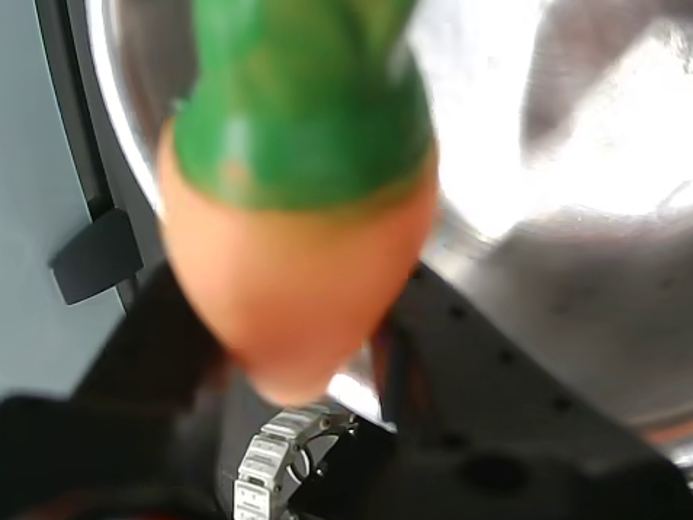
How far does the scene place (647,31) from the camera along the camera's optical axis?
170 mm

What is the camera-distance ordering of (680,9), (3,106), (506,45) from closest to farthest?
(680,9), (506,45), (3,106)

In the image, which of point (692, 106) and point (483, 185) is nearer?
point (692, 106)

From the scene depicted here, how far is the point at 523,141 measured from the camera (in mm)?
215

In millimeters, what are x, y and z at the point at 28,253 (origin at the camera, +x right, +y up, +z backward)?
(-222, 6, -391)

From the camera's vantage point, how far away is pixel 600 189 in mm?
205

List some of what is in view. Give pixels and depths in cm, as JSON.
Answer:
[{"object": "shiny pan", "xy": [676, 249], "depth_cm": 19.0}]

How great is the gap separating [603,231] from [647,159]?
0.032 m

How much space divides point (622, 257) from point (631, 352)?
0.150 feet

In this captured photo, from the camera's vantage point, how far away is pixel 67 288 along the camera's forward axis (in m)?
0.415

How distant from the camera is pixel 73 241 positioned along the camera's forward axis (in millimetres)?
410

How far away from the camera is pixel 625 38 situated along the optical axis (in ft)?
0.578

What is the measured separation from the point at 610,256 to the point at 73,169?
1.151ft

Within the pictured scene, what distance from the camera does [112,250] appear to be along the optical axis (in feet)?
1.382

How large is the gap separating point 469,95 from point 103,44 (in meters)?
0.129

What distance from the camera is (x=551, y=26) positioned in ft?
0.620

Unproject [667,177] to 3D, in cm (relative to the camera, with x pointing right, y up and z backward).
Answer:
(10.8, 2.9, -18.9)

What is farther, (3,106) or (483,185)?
(3,106)
